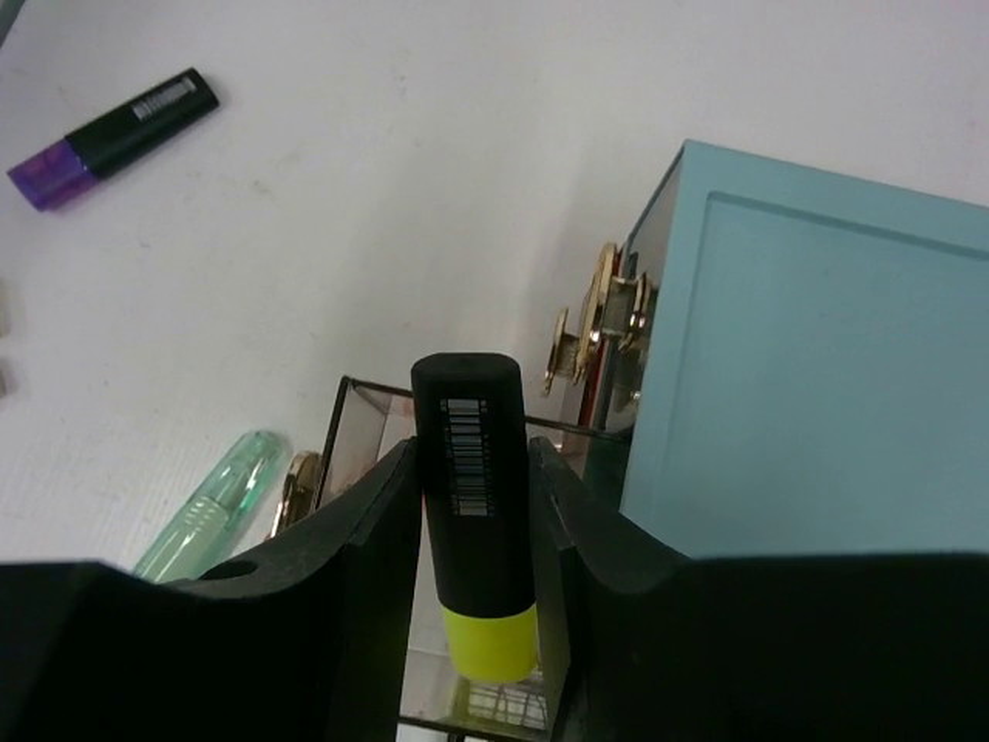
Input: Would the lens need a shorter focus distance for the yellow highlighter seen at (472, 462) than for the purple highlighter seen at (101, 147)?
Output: yes
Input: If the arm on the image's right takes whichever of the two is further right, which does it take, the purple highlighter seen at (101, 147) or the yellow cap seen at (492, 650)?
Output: the yellow cap
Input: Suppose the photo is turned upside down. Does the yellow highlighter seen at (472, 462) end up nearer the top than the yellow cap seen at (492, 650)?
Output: no
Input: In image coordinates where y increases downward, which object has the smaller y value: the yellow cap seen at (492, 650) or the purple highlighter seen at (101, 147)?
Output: the purple highlighter
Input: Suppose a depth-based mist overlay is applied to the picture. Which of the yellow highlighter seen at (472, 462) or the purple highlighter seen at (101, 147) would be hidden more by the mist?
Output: the purple highlighter
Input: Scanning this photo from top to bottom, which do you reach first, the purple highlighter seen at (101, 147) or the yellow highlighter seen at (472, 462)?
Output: the purple highlighter
